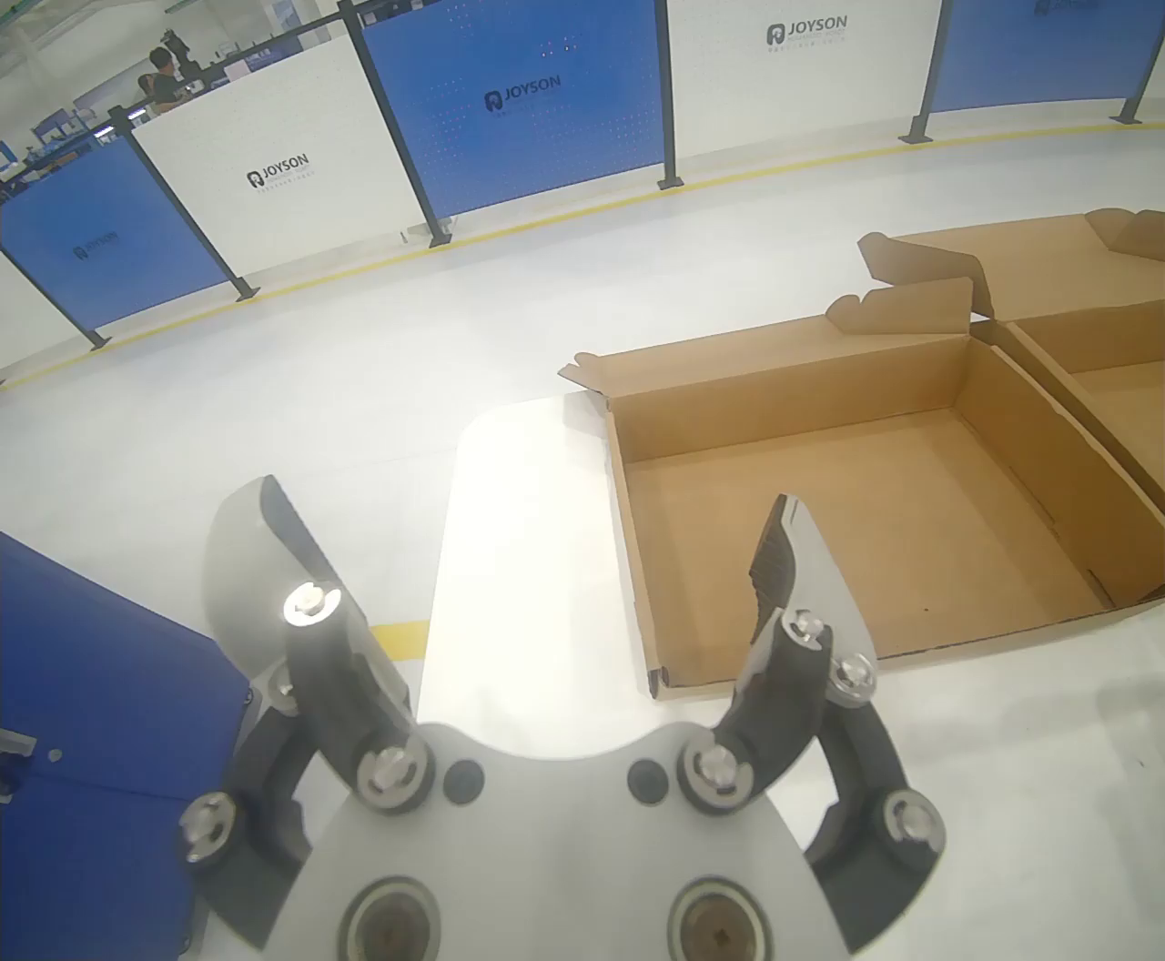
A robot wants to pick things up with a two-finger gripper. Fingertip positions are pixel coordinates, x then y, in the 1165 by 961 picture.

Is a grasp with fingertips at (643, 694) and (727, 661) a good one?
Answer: No

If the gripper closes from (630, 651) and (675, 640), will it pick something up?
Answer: No

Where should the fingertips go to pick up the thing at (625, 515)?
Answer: [[611, 541], [649, 533]]

